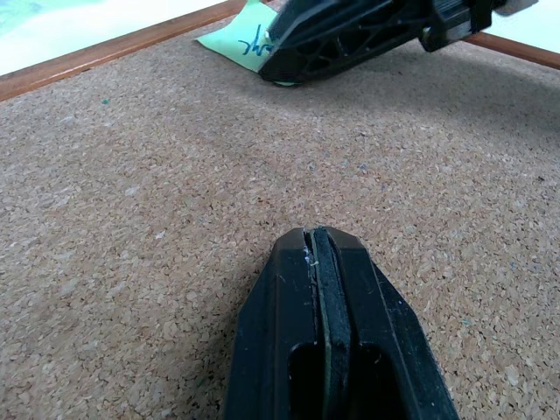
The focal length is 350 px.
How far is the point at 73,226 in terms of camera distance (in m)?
0.112

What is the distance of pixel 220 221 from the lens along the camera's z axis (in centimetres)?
11.6

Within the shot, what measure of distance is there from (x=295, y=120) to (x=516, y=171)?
95 millimetres

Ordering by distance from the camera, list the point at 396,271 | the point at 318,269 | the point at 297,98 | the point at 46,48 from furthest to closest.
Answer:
the point at 46,48 → the point at 297,98 → the point at 396,271 → the point at 318,269

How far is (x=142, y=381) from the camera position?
82mm

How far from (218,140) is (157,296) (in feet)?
0.236

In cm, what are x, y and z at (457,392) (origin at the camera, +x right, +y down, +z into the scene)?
(4.3, 4.5, 8.4)

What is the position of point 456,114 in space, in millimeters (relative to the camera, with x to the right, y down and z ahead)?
(85, -47, 165)

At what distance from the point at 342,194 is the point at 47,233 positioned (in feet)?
0.328

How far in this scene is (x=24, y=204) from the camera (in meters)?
0.117

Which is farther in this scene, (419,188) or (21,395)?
(419,188)

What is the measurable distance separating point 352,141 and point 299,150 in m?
0.024

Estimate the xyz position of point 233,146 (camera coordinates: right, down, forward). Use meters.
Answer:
(-0.019, -0.027, 0.142)

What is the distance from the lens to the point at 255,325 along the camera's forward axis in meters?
0.066

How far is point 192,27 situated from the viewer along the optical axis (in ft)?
0.717

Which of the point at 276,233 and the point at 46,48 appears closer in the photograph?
the point at 276,233

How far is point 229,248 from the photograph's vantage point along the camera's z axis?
109mm

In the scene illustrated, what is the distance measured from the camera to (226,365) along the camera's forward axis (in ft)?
0.280

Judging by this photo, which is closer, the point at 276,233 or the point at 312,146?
the point at 276,233

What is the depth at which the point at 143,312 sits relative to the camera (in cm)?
9.4

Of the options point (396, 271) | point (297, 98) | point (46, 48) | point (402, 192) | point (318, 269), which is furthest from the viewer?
point (46, 48)

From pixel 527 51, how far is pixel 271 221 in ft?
0.705

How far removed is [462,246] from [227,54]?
15.9 centimetres
